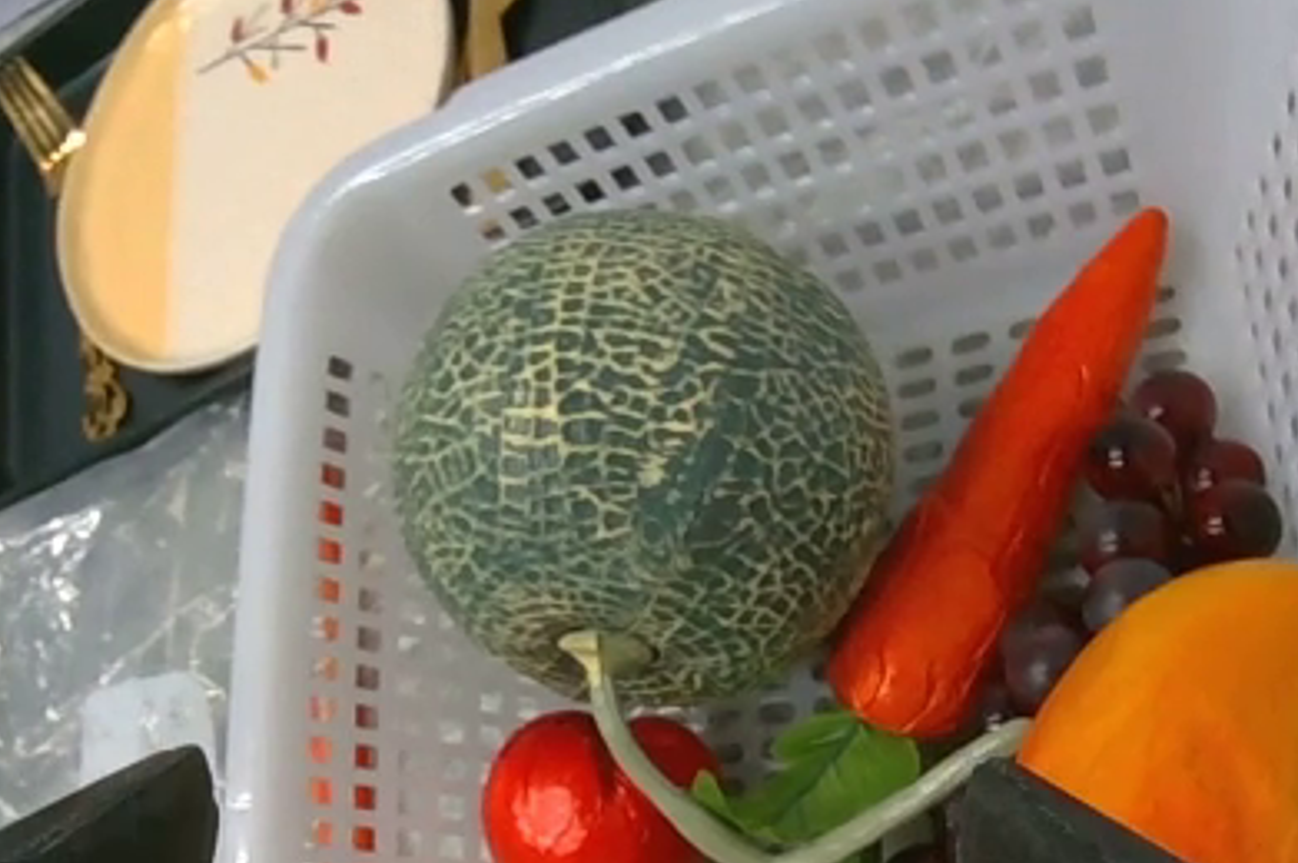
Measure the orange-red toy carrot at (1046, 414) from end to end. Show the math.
Physical size: about 14.7 cm
Edges: (872, 723), (1161, 211)
Size in pixels = sqrt((1161 - 872)^2 + (723 - 211)^2) = 588 px
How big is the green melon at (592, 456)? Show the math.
Physical size: about 11.1 cm
Edges: (393, 456), (891, 456)
Size in pixels = 891 - 393 = 498 px
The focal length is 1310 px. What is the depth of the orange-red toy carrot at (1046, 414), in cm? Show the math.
Distance from the camera = focal length * physical size / size in pixels = 1310 * 14.7 / 588 = 32.8 cm
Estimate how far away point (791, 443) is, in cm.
26.9
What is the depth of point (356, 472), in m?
0.343
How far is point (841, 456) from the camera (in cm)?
27.9
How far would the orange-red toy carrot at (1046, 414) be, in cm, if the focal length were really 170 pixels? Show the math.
Distance from the camera = focal length * physical size / size in pixels = 170 * 14.7 / 588 = 4.2 cm
